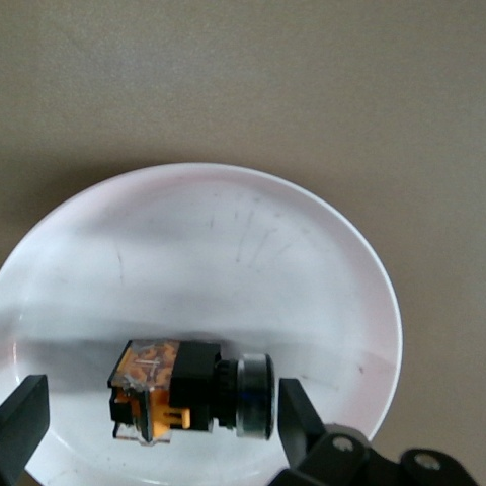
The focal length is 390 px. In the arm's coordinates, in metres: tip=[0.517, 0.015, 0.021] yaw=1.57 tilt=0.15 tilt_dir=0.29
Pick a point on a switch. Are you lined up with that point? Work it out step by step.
Switch: pixel (185, 401)
Spot straight below the gripper: (167, 387)
Error right in the picture ~ 0.008 m
Error up in the picture ~ 0.000 m
Picture right, in the arm's axes = (cos(yaw), sin(yaw)) = (cos(1.57), sin(1.57)) = (0.001, 1.000)
Picture up, in the arm's axes = (-sin(yaw), cos(yaw)) = (-1.000, 0.001)
Move = error right * picture right + error up * picture up = 0.008 * (0.001, 1.000) + 0.000 * (-1.000, 0.001) = (0.000, 0.008) m
Target = tip + move = (0.517, 0.015) + (0.000, 0.008) = (0.517, 0.023) m
Distance to move = sqrt(0.000**2 + 0.008**2) = 0.008 m
Lined up (within 0.02 m)? 0.008 < 0.02, so yes
